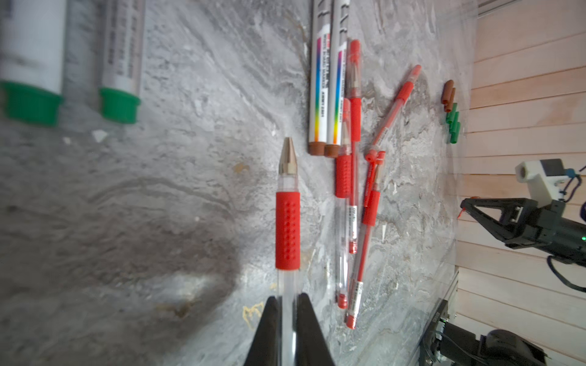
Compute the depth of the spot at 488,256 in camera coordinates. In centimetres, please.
60.0 cm, roughly.
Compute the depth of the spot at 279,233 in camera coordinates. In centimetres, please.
8.2 cm, roughly.
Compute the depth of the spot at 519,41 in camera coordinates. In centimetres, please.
52.8 cm, roughly.
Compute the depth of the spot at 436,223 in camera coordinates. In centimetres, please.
39.0 cm, roughly.
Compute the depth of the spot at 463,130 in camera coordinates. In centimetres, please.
52.5 cm, roughly.
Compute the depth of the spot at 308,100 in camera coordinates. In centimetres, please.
12.7 cm, roughly.
